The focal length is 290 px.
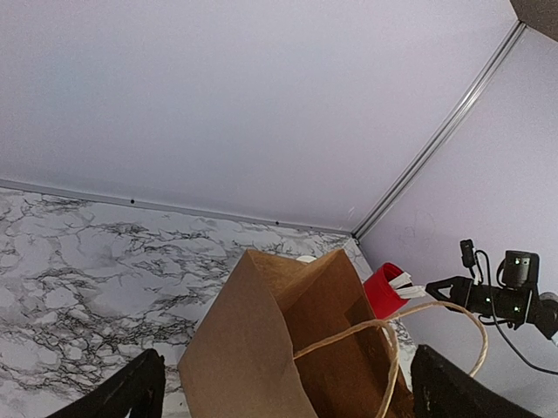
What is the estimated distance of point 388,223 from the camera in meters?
0.97

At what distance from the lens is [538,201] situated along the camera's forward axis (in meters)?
0.56

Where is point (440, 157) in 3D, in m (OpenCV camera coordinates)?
(0.494, -0.182, 0.830)

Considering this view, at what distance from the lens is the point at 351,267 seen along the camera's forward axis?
290mm

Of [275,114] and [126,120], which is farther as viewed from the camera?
[275,114]

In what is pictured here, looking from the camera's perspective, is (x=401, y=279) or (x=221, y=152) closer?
(x=401, y=279)

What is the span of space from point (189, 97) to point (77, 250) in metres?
0.36

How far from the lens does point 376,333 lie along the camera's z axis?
251mm

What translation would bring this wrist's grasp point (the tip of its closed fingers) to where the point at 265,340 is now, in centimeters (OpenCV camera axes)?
(-1.5, 4.1, 11.2)

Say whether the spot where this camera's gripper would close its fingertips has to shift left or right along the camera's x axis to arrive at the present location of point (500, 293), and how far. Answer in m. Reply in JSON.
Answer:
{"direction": "right", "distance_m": 0.379}

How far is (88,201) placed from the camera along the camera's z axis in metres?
0.54

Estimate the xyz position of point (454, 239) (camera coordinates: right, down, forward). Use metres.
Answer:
(0.499, 0.074, 0.763)

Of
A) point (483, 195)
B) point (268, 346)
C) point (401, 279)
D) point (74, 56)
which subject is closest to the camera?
point (268, 346)

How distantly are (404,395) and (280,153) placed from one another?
583 millimetres

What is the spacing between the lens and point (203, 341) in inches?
11.63

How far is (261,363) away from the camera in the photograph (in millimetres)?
205

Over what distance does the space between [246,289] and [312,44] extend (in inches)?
19.66

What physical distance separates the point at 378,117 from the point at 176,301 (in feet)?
2.10

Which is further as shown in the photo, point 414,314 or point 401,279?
point 414,314

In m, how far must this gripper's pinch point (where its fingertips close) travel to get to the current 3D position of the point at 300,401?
0.10

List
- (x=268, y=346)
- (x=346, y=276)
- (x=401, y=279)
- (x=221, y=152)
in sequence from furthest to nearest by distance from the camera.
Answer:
1. (x=221, y=152)
2. (x=401, y=279)
3. (x=346, y=276)
4. (x=268, y=346)

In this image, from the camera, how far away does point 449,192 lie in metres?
0.80

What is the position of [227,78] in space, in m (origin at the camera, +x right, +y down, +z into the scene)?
(-0.110, -0.262, 0.520)

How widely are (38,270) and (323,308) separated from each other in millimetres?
468

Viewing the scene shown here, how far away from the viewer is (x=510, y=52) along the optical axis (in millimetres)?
620

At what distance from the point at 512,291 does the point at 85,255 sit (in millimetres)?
770

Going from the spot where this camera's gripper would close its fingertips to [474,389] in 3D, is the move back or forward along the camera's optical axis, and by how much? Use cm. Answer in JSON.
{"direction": "back", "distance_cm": 3.5}
